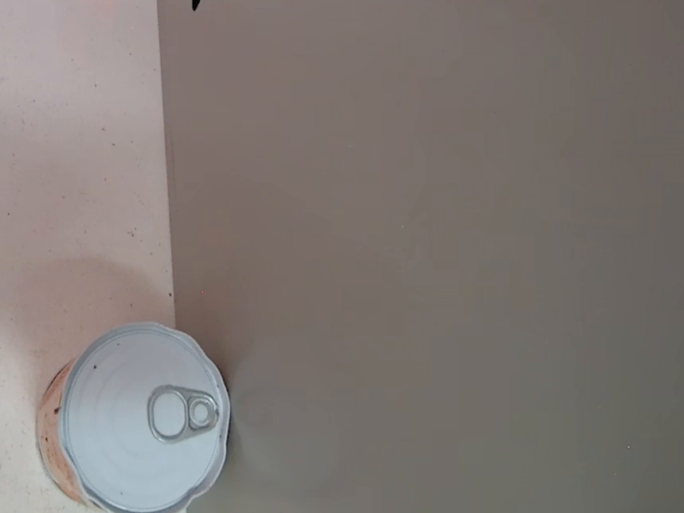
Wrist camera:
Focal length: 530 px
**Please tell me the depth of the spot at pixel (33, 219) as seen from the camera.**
25.4 cm

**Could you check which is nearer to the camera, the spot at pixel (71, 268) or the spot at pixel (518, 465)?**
The spot at pixel (518, 465)

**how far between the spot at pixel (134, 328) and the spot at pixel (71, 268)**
7.7 cm

